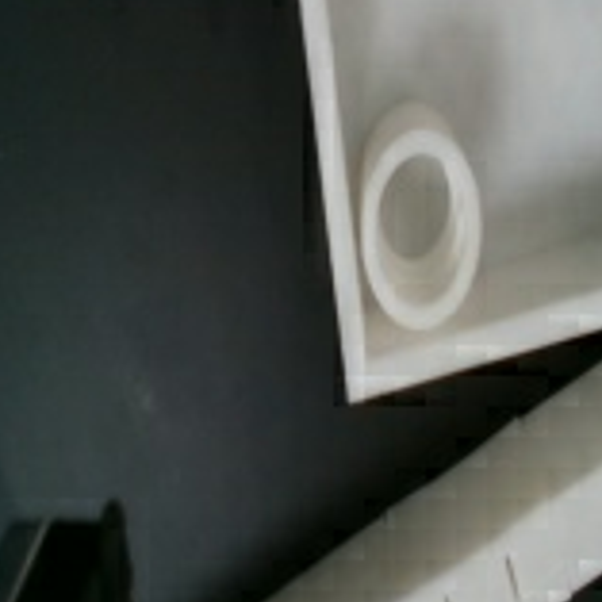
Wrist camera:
[INFO] shallower of the surface at (224, 78) and the surface at (327, 550): The surface at (224, 78)
[INFO] the surface at (454, 404) depth estimate: 20.7 centimetres
[INFO] camera range to the surface at (132, 70): 19.0 centimetres
[INFO] camera-to-surface at (347, 9) distance: 17.9 centimetres
[INFO] the surface at (235, 439) z-depth: 21.4 centimetres
[INFO] the surface at (201, 243) range from camera: 20.0 centimetres
